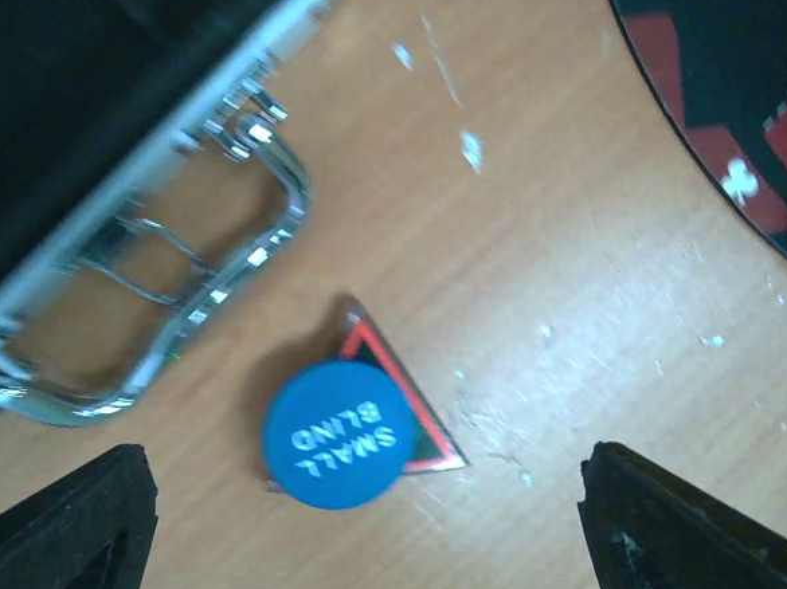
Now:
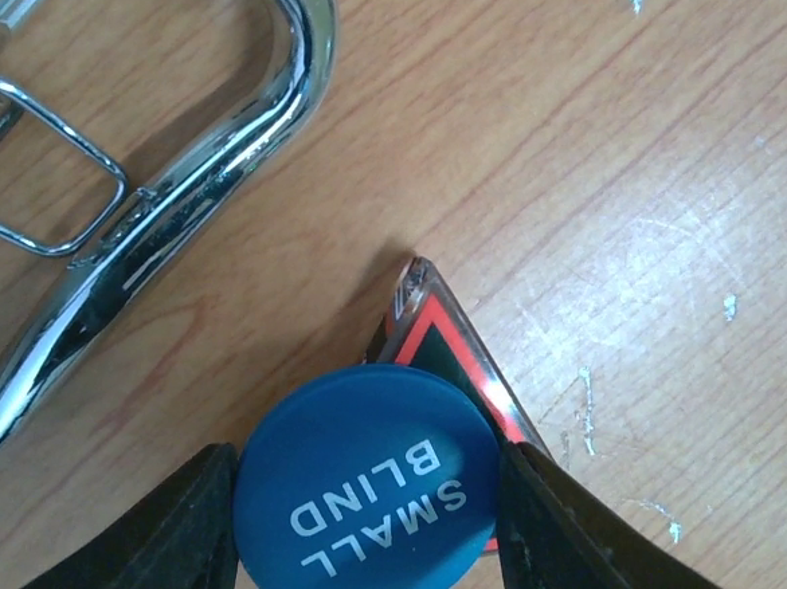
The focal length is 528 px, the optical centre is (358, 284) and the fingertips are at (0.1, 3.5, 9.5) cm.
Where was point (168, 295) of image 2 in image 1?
[221, 326]
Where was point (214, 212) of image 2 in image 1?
[248, 282]
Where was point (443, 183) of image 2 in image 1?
[371, 264]
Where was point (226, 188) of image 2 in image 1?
[254, 269]
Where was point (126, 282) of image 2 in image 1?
[200, 319]
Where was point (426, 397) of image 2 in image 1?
[367, 377]
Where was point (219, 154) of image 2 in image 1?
[252, 252]
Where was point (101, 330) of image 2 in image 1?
[185, 345]
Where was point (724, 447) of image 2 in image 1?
[553, 424]
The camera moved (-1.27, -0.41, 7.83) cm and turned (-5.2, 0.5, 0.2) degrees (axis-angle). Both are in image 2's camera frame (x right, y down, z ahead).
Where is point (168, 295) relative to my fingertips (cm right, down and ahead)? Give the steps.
In image 1: (221, 326)
Lens distortion: small
With the camera's turn undone = (221, 326) rotated by (5.2, -0.5, -0.2) degrees = (217, 279)
Shift in x = 217 − 168 = 49 px
Pixels from centre = 217 − 358 = -141 px
Depth = (focal length × move right − pixels from centre × move ahead) / shift = (528 × (-1.27) − (-141) × 7.83) / 49 = (-670.56 − (-1104.03)) / 49 = 433.47 / 49 = 8.8 cm
Right of the camera = (x − centre x) × depth / focal length = (168 − 358) × 8.8 / 528 = -3.2 cm
Down from the camera = (y − centre y) × depth / focal length = (295 − 284) × 8.8 / 528 = 0.2 cm
Offset = (right, down, depth) − fingertips = (-3.2, 0.2, 8.8) − (0.1, 3.5, 9.5) = (-3.3, -3.3, -0.7) cm
If I closed now, would that point be between the fingertips? no
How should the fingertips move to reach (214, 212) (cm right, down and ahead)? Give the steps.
In image 1: (248, 282)
Lens distortion: small
With the camera's turn undone = (248, 282) rotated by (5.2, -0.5, -0.2) degrees = (243, 234)
Shift in x = 243 − 214 = 29 px
Pixels from centre = 243 − 358 = -115 px
Depth = (focal length × move right − pixels from centre × move ahead) / shift = (528 × (-1.27) − (-115) × 7.83) / 29 = (-670.56 − (-900.45)) / 29 = 229.89 / 29 = 7.9 cm
Right of the camera = (x − centre x) × depth / focal length = (214 − 358) × 7.9 / 528 = -2.2 cm
Down from the camera = (y − centre y) × depth / focal length = (212 − 284) × 7.9 / 528 = -1.1 cm
Offset = (right, down, depth) − fingertips = (-2.2, -1.1, 7.9) − (0.1, 3.5, 9.5) = (-2.3, -4.6, -1.6) cm
If I closed now, would that point be between the fingertips? no
